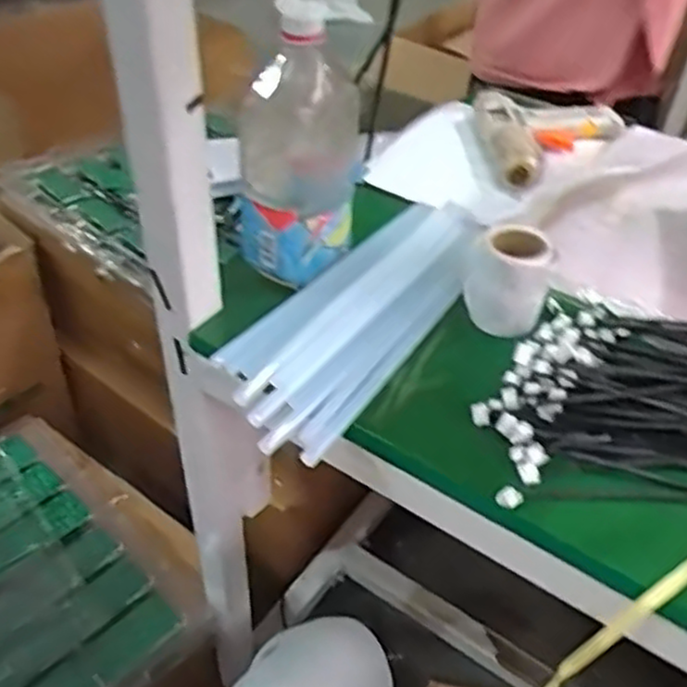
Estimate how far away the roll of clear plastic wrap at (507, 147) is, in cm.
82.8
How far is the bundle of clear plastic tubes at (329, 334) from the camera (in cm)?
61.6
